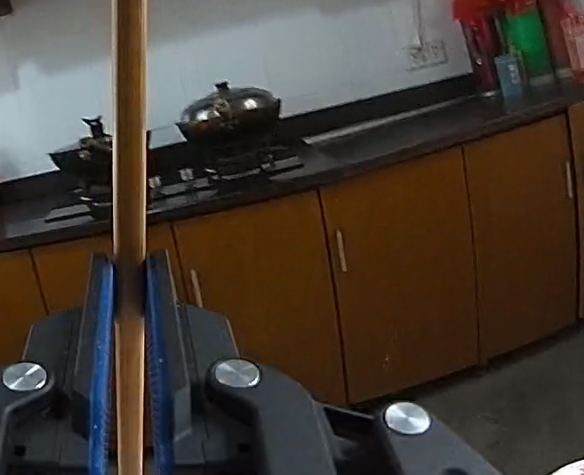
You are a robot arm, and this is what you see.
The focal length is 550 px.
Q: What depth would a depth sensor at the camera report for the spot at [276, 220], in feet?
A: Depth: 4.3 ft.
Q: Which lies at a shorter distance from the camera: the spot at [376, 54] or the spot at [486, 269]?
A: The spot at [486, 269] is closer.
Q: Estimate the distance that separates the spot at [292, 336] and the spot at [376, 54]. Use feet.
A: I'd say 3.3 ft.
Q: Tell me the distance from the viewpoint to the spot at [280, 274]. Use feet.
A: It's 4.5 ft away.
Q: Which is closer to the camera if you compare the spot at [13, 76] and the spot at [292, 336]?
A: The spot at [292, 336].
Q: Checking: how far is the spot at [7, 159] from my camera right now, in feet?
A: It's roughly 5.5 ft from the lens.
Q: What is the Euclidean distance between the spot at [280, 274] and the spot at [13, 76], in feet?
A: Around 3.7 ft, point to point.
